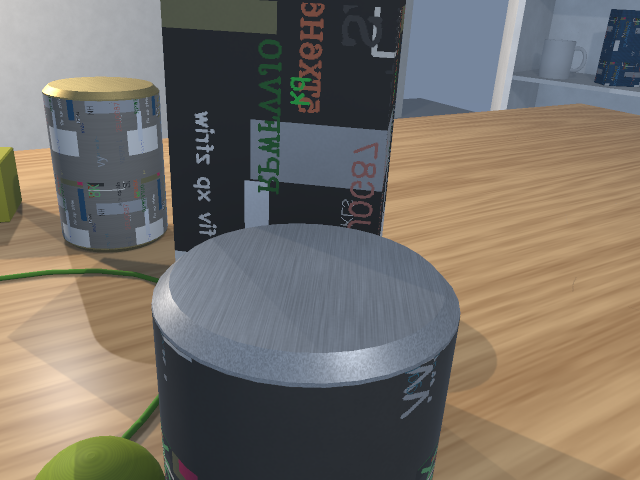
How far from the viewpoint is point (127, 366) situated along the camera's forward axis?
27.9cm

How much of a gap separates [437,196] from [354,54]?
399mm

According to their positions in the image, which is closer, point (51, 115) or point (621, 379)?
point (621, 379)

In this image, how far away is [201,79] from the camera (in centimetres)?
16.7

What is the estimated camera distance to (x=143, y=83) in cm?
39.0

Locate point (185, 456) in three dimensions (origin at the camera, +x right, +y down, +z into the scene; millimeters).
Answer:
(-30, 48, 126)

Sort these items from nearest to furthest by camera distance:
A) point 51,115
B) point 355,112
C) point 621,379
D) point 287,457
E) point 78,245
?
point 287,457 < point 355,112 < point 621,379 < point 51,115 < point 78,245

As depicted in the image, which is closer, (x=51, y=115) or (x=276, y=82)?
(x=276, y=82)

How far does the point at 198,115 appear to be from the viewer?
17.1 centimetres

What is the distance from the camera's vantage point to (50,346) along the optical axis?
0.954 ft

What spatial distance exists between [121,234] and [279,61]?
263 millimetres

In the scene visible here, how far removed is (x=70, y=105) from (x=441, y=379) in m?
0.31

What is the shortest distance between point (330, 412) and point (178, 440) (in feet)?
0.13

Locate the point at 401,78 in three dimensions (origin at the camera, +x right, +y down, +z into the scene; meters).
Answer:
(0.723, -1.433, 5.021)

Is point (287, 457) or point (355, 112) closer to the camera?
point (287, 457)

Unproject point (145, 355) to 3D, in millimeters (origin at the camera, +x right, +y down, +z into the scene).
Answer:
(-89, 59, 288)

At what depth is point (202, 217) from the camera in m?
0.18

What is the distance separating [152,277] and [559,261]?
0.951ft

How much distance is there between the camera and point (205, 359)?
0.11 metres

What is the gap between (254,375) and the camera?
10.7 cm

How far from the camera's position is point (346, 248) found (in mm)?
153

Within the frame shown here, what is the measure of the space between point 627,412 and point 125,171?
0.32 meters

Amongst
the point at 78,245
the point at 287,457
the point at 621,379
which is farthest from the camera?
the point at 78,245
